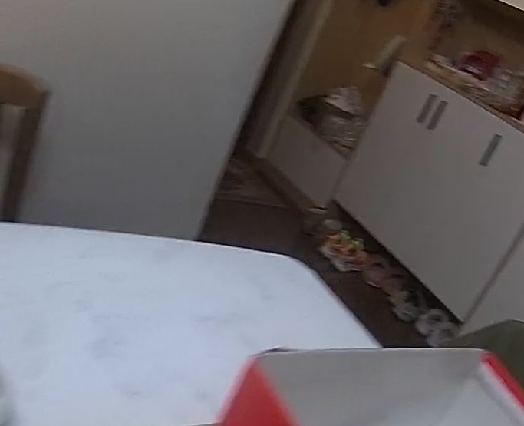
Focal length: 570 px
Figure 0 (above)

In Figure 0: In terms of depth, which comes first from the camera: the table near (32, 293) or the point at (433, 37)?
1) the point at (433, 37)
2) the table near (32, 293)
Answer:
2) the table near (32, 293)
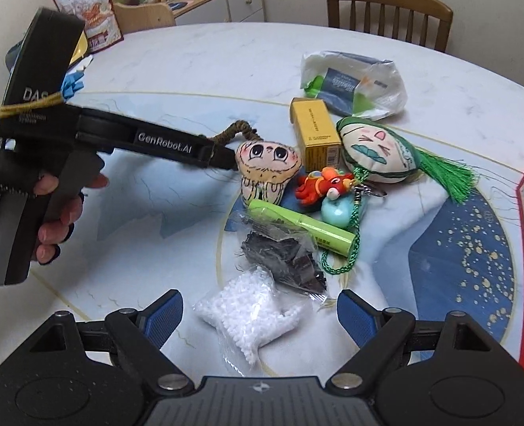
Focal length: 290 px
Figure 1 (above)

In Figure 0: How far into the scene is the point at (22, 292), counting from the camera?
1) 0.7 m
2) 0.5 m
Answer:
2) 0.5 m
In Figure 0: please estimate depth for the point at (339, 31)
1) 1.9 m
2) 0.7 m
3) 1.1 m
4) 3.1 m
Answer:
4) 3.1 m
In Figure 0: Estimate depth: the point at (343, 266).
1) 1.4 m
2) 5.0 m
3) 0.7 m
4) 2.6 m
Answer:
4) 2.6 m
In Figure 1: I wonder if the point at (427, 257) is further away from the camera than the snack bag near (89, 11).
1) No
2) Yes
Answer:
1) No
